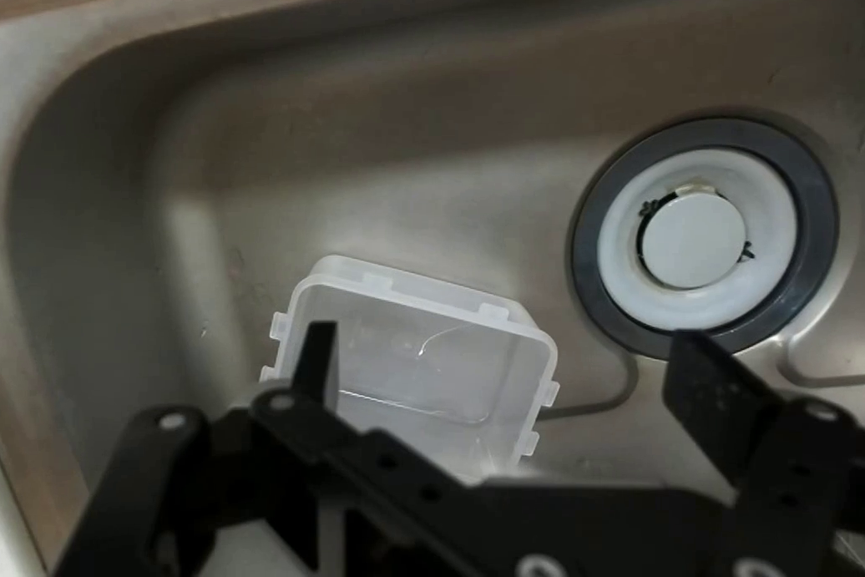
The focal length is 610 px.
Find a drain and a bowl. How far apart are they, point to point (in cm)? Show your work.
Drain: at (694, 240), depth ≈ 46.4 cm
Bowl: at (430, 351), depth ≈ 47.5 cm
Gap in the image plane ≈ 21.7 cm
Depth gap = 47.5 - 46.4 = 1.1 cm
Distance = sqrt(gap in the image plane^2 + depth gap^2) = sqrt(21.7^2 + 1.1^2) = 21.7 cm
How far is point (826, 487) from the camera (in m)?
0.09
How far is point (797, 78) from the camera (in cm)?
39.7
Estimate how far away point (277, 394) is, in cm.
11.7
